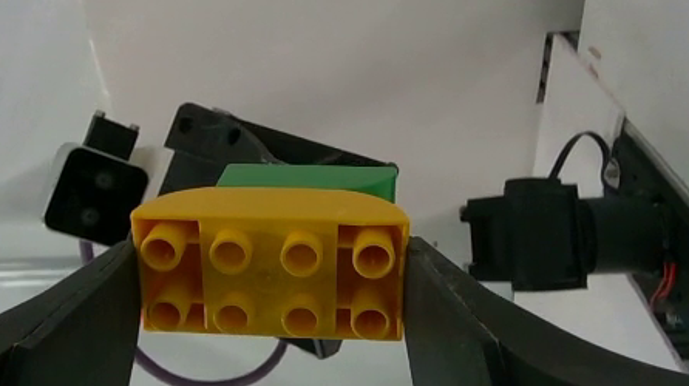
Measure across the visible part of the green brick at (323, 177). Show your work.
Actual size ≈ 4.9 cm
Edge pixels: (225, 168), (395, 184)
Size in pixels = √((395 - 225)² + (184 - 168)²) = 171 px
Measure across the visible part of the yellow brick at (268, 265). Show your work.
Actual size ≈ 3.4 cm
Edge pixels: (266, 334), (271, 189)
Size in pixels = √((271 - 266)² + (334 - 189)²) = 145 px
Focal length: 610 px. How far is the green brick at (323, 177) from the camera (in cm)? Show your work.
Distance = focal length × actual size / size in pixels = 610 × 4.9 / 171 = 17.5 cm
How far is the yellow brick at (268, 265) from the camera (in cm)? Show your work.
Distance = focal length × actual size / size in pixels = 610 × 3.4 / 145 = 14.3 cm
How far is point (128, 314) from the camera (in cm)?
13.2
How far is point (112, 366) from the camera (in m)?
0.119
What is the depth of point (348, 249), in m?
0.134
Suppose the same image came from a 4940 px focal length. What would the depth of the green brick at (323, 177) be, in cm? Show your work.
Distance = focal length × actual size / size in pixels = 4940 × 4.9 / 171 = 141.6 cm
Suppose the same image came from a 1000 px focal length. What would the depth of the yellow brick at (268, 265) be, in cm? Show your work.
Distance = focal length × actual size / size in pixels = 1000 × 3.4 / 145 = 23.4 cm
